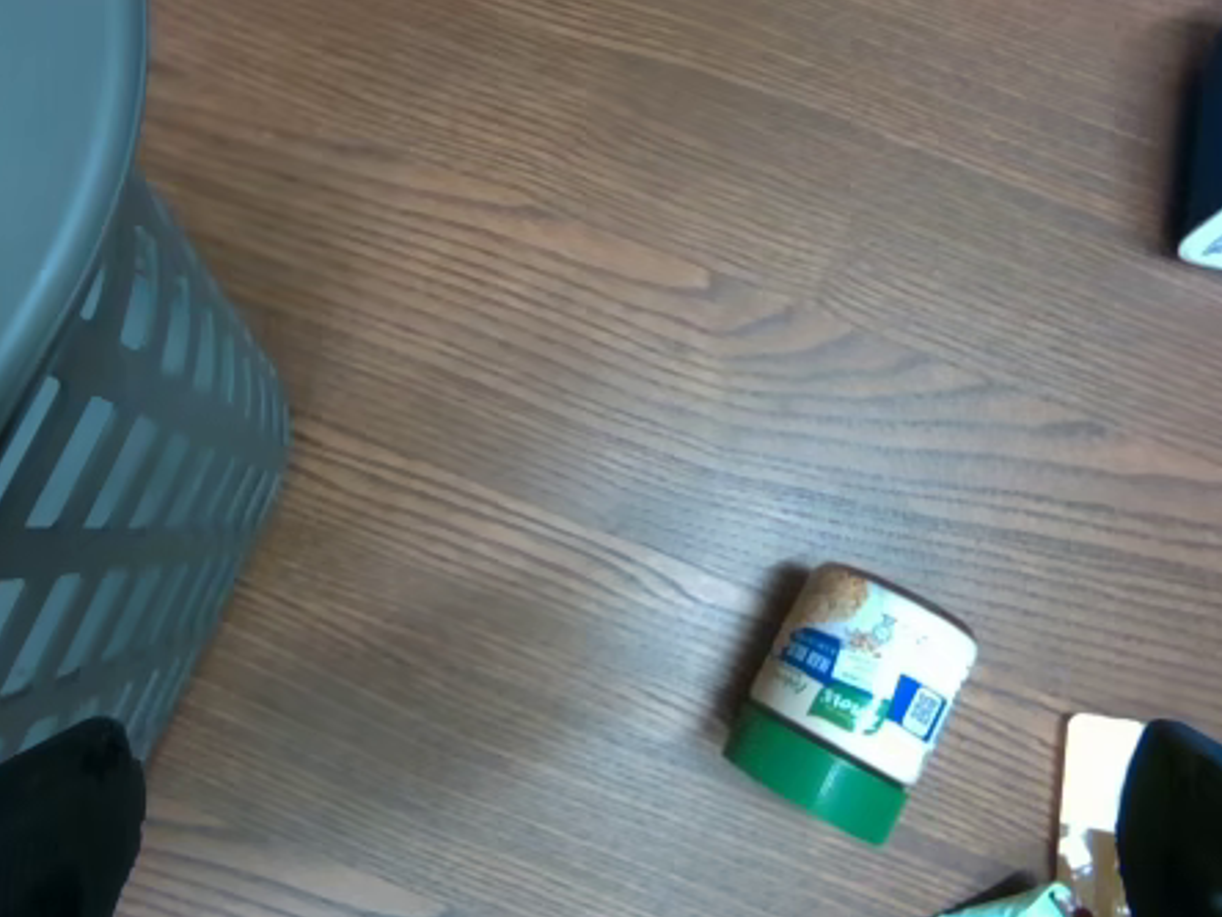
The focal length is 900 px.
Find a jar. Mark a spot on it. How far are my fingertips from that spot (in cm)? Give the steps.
Where the fingertips would meet: at (580, 776), depth ≈ 9.5 cm
Jar: at (840, 722), depth ≈ 30.6 cm
Ahead = object depth − fingertip depth = 30.6 − 9.5 = 21.1 cm
Right of the fingertips ≈ 8.7 cm
Down from the fingertips ≈ 5.6 cm
Distance = √(ahead² + right² + down²) = √(21.1² + 8.7² + 5.6²) = 23.5 cm
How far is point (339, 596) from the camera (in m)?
0.366
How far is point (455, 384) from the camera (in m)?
0.378
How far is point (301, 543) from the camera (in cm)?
36.7
